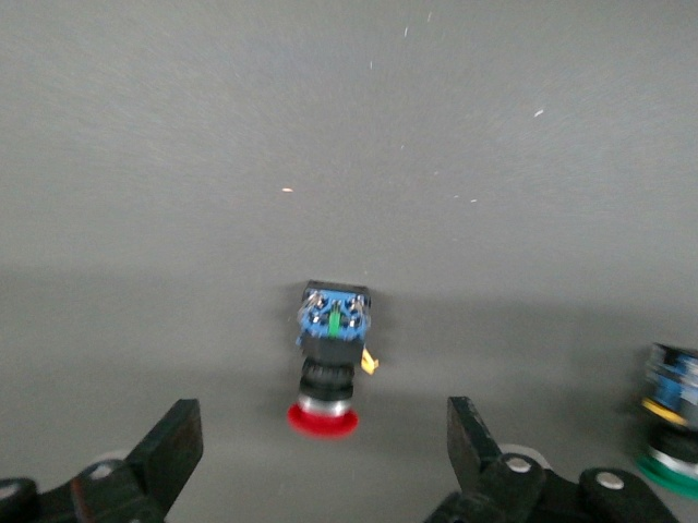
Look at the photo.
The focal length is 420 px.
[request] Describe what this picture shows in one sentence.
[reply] Two push-button switches, one with a red cap and one with a green cap, lie on a plain grey surface, with black gripper parts visible along the bottom edge.
[request] Are the camera and the spot at 79,89 separated by more than 15 inches? Answer in JSON.
[reply] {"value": false}
[request] Estimate how far the spot at 430,252 lies from the green-capped switch seen at 671,418 in the physical scene. Answer in inches. Answer in JSON.
[reply] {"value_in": 6}
[request] Could you estimate how far the green-capped switch seen at 671,418 is from the camera? Answer in inches. Answer in JSON.
[reply] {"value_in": 9}
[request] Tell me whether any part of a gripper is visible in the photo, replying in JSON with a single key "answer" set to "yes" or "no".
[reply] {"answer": "yes"}
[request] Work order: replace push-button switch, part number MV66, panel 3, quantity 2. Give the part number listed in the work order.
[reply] MV66
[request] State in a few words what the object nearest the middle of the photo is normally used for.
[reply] Switching an electrical circuit by pressing
[request] How far into the scene is the grey table seen at 349,131, counting from the camera? Answer in inches. Answer in JSON.
[reply] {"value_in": 9}
